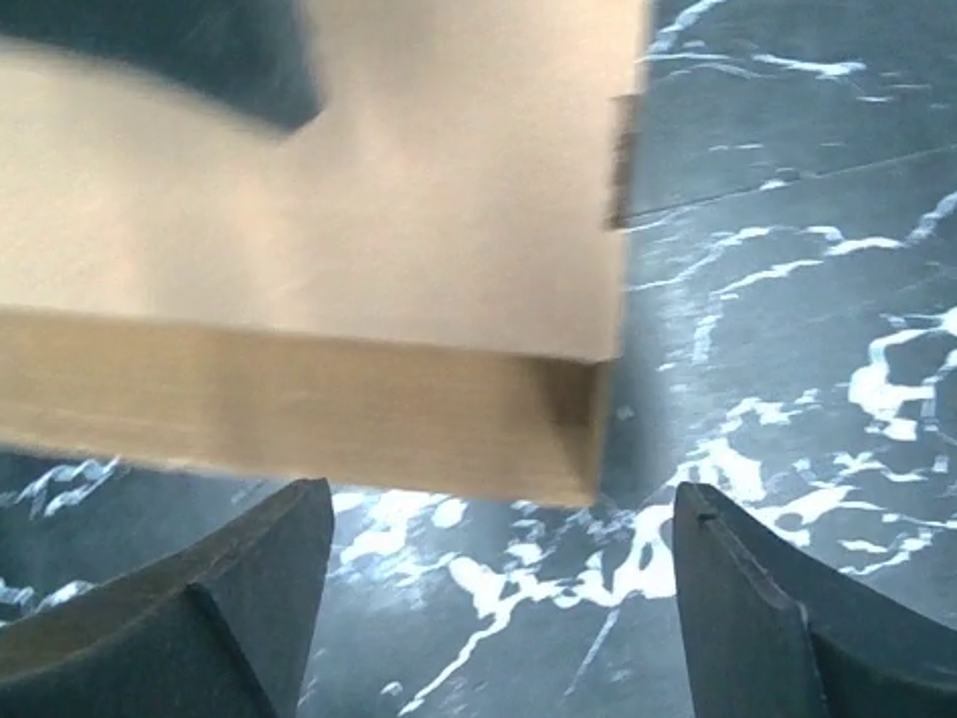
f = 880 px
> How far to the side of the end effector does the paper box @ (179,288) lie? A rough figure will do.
Close to 0.08 m to the left.
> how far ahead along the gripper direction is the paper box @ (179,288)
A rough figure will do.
The paper box @ (179,288): 0.07 m.
